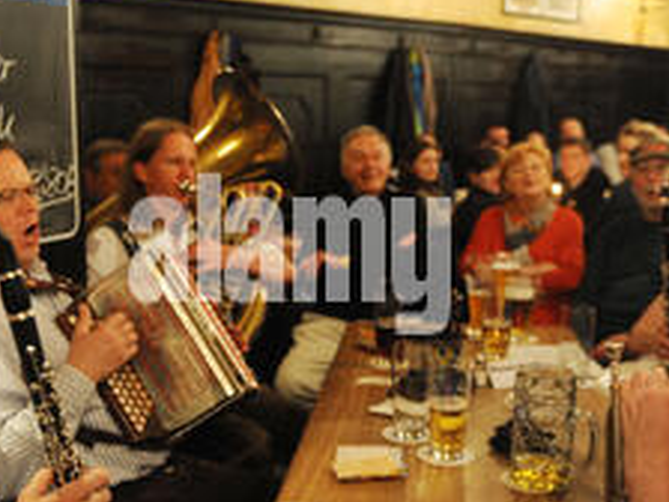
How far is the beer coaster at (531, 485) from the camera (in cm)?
181.8
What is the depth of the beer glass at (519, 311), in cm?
309.4
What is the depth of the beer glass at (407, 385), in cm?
216.6
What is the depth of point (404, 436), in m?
2.11
